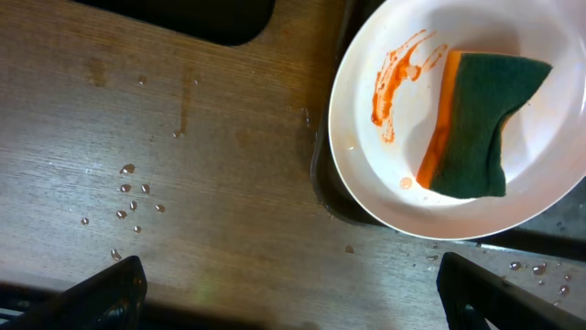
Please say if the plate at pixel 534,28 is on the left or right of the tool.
right
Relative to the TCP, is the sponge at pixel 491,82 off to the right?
Yep.
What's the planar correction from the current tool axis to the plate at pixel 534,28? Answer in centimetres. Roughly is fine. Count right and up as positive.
[16, 7]
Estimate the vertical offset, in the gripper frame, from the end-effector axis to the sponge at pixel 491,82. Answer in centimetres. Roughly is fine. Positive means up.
4
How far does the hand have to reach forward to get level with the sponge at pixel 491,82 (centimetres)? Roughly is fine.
12
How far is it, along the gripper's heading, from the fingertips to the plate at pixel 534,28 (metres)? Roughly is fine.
0.15
